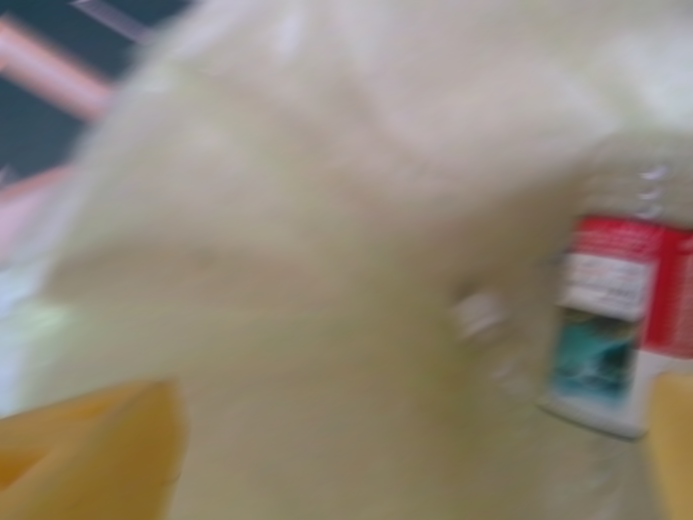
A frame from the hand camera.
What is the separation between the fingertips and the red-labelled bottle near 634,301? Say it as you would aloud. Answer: Nineteen centimetres.
